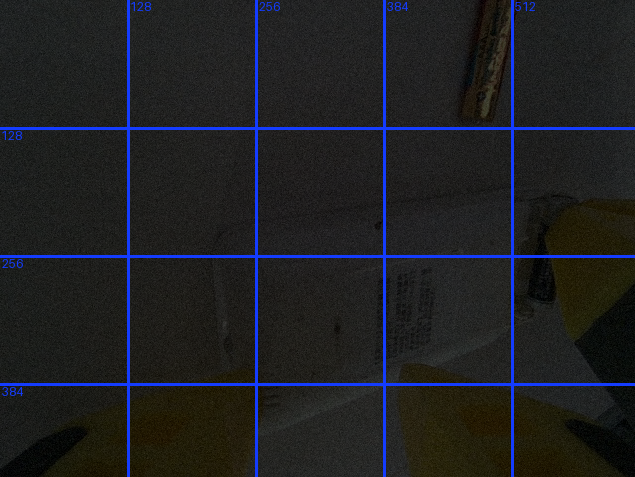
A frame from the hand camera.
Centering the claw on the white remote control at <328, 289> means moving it 0.1 cm right and 2.2 cm up.
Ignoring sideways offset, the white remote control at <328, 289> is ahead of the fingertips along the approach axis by 0.7 cm.
